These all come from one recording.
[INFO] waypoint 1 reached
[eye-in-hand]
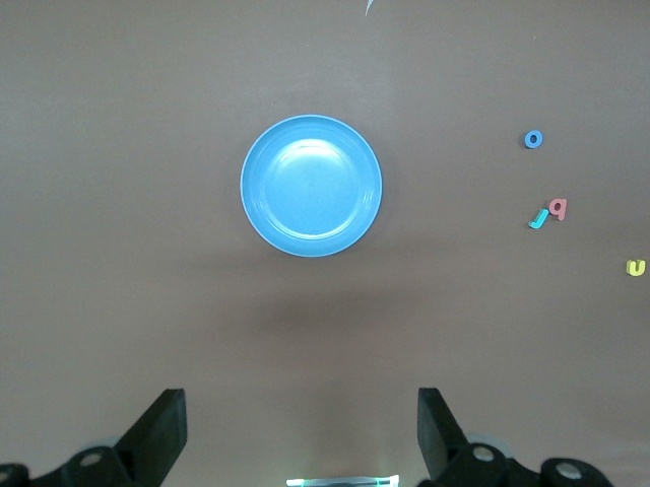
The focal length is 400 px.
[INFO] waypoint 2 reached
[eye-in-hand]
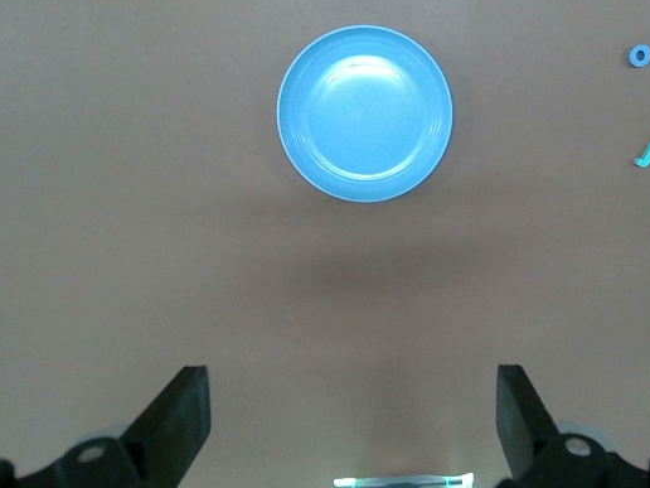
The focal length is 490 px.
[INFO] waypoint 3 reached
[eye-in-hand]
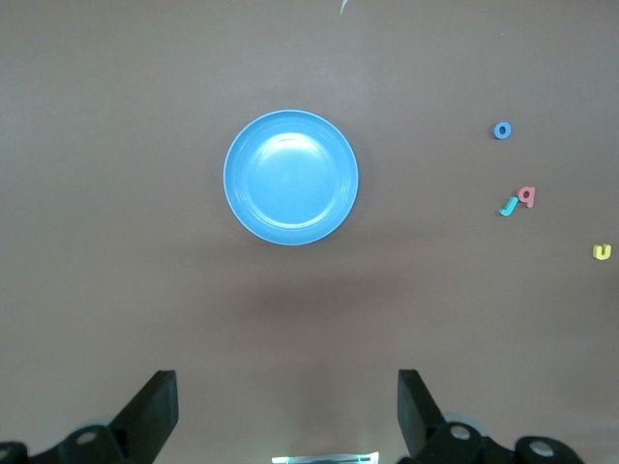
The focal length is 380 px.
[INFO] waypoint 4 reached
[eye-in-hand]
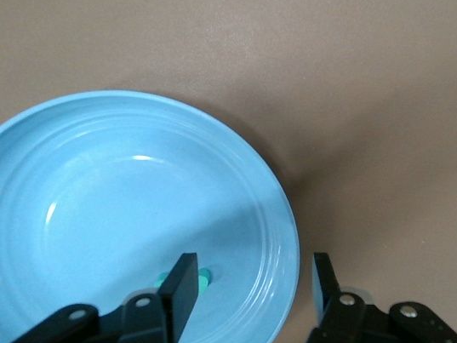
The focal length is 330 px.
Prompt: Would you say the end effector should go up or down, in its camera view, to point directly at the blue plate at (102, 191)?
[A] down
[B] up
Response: [B]

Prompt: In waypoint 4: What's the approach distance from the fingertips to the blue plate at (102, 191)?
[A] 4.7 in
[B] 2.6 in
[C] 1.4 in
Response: [C]

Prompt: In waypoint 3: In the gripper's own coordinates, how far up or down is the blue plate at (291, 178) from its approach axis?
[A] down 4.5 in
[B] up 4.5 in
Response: [B]

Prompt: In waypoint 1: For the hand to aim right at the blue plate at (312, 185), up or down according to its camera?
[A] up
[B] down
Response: [A]

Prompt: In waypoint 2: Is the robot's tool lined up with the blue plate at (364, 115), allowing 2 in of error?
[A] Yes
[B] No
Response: [B]

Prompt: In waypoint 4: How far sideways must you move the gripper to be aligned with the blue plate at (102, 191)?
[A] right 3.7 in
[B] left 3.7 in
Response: [B]

